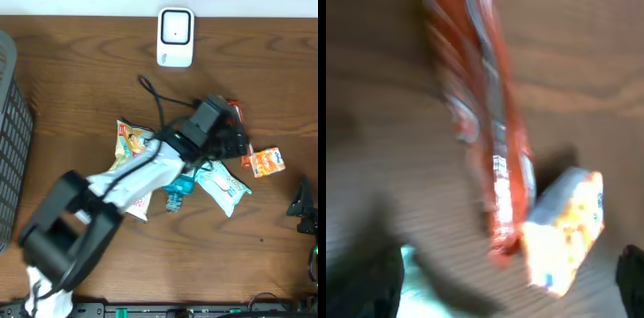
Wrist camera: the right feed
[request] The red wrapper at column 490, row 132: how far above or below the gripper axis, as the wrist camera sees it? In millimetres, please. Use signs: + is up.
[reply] +19
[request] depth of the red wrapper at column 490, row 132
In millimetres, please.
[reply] 148
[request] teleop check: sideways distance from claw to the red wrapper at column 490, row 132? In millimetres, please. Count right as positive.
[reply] -9
